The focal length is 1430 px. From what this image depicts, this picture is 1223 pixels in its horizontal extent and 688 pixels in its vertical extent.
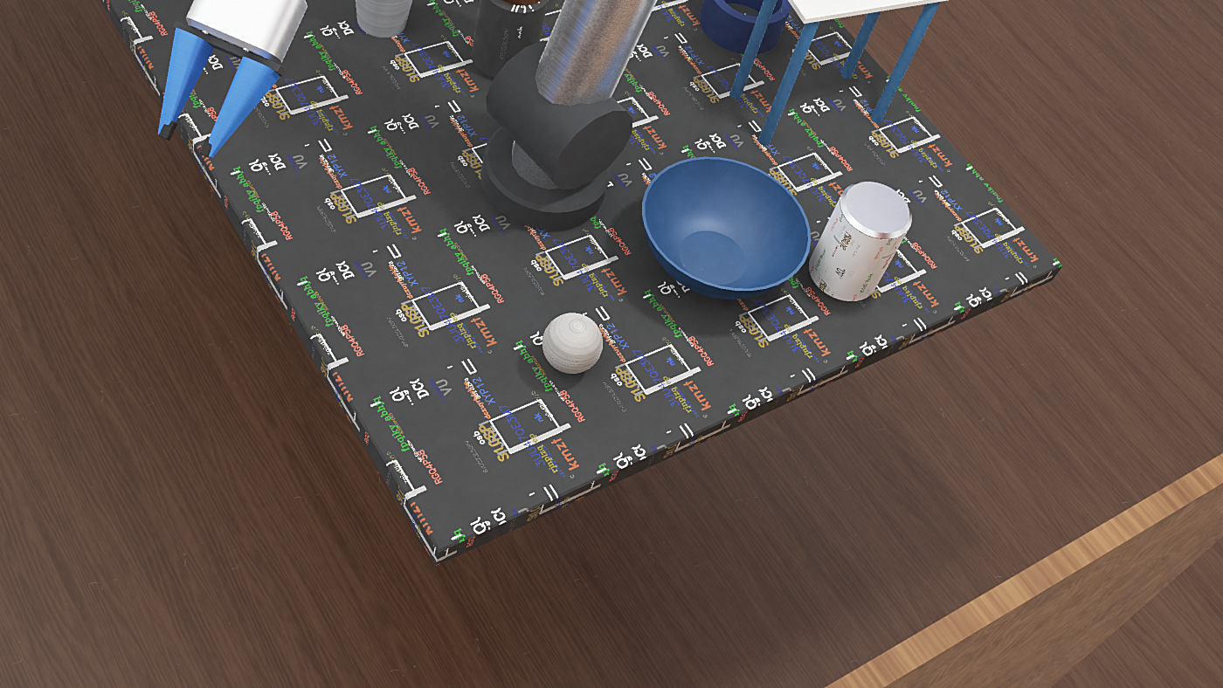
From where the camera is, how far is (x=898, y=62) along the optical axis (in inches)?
62.07

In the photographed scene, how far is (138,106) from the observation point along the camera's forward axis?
7.423ft

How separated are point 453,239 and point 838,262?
0.384 m

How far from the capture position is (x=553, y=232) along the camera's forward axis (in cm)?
145.3

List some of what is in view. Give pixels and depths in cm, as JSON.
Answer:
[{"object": "can", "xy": [860, 241], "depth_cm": 140.0}]

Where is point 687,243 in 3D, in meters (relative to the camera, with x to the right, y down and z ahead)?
(0.078, -0.104, 1.475)

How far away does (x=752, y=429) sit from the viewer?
2.135 meters

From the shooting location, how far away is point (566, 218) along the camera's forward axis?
56.69 inches

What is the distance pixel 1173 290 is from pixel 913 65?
630 millimetres

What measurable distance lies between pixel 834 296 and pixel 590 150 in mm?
297

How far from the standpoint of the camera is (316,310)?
1.340 metres

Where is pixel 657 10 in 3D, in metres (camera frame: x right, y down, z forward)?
(0.054, -0.392, 1.684)

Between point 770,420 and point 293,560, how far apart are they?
2.394 feet

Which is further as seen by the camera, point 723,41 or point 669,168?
point 723,41

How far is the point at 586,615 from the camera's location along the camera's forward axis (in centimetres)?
190.5

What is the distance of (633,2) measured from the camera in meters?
1.278

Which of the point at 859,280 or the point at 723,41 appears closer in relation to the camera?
the point at 859,280

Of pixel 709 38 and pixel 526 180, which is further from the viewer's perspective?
pixel 709 38
